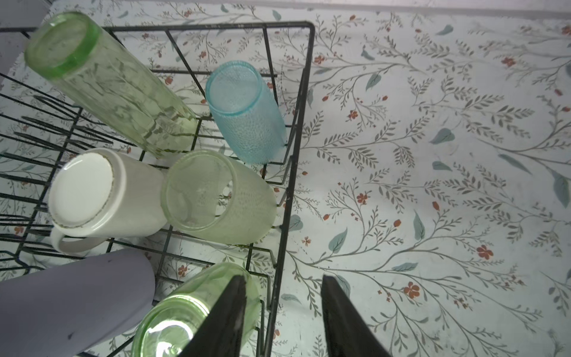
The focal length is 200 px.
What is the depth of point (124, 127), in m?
0.22
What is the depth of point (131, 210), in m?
0.20
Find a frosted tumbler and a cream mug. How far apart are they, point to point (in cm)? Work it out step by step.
Frosted tumbler: at (244, 109), depth ≈ 17.2 cm
Cream mug: at (104, 198), depth ≈ 18.4 cm
Gap across the image ≈ 15.1 cm
Depth gap = 18.4 − 17.2 = 1.2 cm
Straight-line distance = √(gap across the image² + depth gap²) = √(15.1² + 1.2²) = 15.1 cm
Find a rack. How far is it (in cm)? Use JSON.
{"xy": [82, 138], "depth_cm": 34.8}
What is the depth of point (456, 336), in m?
0.21
